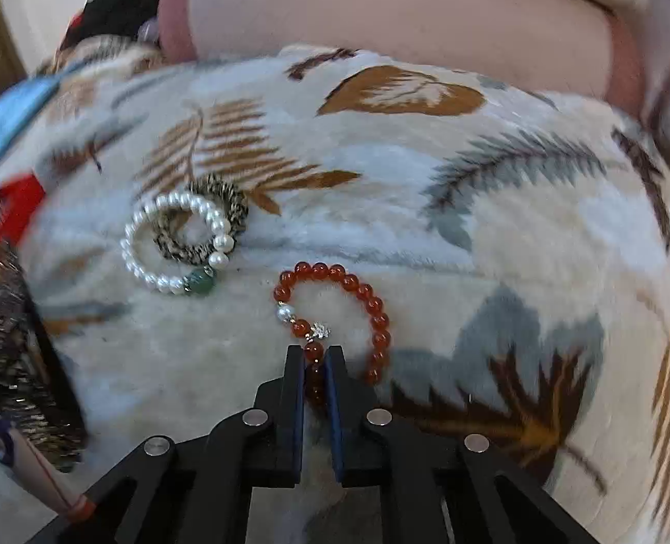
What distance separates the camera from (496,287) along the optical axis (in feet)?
0.46

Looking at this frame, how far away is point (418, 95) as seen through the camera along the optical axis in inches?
9.52

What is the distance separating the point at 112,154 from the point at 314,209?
7.79 inches

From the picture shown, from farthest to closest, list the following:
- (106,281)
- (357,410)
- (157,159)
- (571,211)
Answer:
(157,159)
(571,211)
(106,281)
(357,410)

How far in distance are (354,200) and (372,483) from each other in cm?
13.7

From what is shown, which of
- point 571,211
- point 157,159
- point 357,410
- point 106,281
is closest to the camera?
point 357,410

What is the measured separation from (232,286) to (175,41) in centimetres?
48.2

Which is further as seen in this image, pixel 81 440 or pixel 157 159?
pixel 157 159

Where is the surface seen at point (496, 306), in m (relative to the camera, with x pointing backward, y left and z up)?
(-0.134, -0.076, -0.016)

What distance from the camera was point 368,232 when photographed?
156 millimetres

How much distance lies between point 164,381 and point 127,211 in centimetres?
11.9

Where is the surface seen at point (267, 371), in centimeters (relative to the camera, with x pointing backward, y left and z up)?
(-12.1, 2.7, -4.0)

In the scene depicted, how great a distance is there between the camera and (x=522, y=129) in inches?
8.60

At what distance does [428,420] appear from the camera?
109 millimetres

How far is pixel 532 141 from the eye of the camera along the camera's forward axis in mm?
208

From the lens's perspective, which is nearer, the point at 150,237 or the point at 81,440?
the point at 81,440

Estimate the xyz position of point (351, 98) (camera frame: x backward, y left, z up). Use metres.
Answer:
(-0.230, -0.016, 0.141)

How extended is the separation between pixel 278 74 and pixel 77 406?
327mm

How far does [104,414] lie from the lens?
104mm

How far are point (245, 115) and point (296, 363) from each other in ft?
0.67

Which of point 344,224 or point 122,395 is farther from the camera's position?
point 344,224

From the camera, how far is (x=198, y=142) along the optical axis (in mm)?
207

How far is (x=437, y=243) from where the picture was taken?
153 mm
